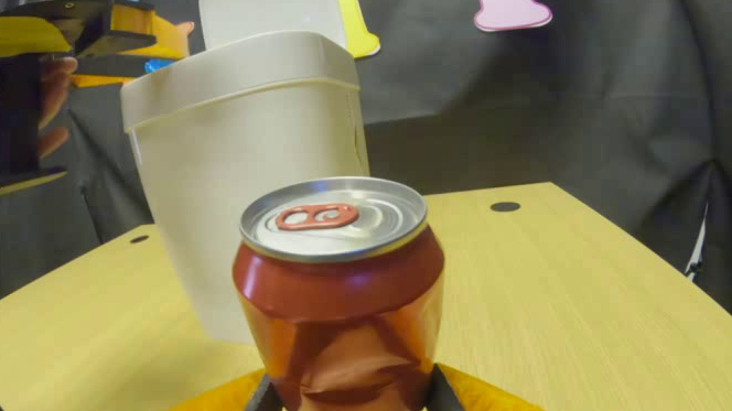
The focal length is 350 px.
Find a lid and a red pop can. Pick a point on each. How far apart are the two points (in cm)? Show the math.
Lid: pixel (341, 218), depth: about 9.7 cm
Red pop can: pixel (336, 270), depth: about 8.3 cm
Offset across the image: about 1.4 cm
Depth offset = 9.7 - 8.3 = 1.4 cm
Straight-line distance = sqrt(offset across the image^2 + depth offset^2) = sqrt(1.4^2 + 1.4^2) = 2.0 cm
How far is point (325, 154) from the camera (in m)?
0.267
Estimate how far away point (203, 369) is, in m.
0.281
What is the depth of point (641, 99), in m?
0.504
